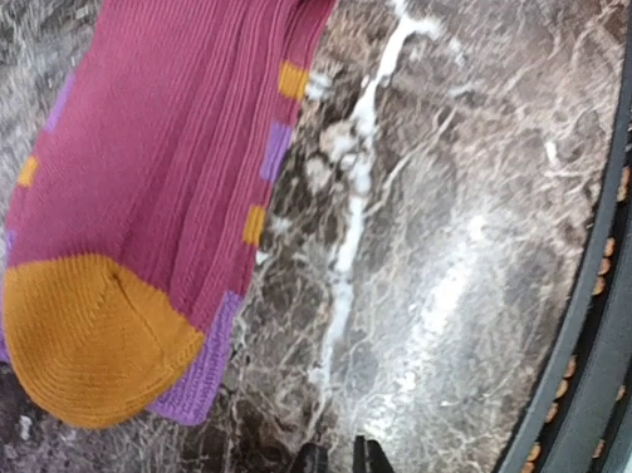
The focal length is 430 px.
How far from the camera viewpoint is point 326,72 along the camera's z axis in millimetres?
144

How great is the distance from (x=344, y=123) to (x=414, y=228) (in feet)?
0.136

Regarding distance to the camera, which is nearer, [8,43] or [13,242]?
[13,242]

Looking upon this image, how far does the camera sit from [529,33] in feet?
0.526

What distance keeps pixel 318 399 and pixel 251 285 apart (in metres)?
0.039

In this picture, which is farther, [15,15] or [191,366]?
[15,15]

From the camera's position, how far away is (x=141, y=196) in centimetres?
11.2

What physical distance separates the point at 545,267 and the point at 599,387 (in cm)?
5.1

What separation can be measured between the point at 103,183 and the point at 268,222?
5.0 centimetres

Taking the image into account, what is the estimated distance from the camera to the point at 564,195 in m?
0.143

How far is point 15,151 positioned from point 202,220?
0.083 m

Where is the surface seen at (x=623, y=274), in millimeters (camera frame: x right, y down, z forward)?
(119, 15, 138)

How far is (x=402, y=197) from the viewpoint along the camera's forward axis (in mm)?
135

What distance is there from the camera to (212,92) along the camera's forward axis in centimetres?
12.1

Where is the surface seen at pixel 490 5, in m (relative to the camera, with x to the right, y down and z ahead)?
(0.077, -0.102, 0.161)

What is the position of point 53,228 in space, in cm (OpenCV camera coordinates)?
(-7.3, -0.2, 10.5)

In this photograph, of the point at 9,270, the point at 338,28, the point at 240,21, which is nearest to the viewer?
the point at 9,270

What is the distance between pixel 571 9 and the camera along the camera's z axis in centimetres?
16.9

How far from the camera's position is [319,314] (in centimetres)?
12.5

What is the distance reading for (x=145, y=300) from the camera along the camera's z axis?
10.4 centimetres

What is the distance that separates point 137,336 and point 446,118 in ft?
0.398

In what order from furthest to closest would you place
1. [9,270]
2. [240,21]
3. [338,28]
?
[338,28] > [240,21] > [9,270]
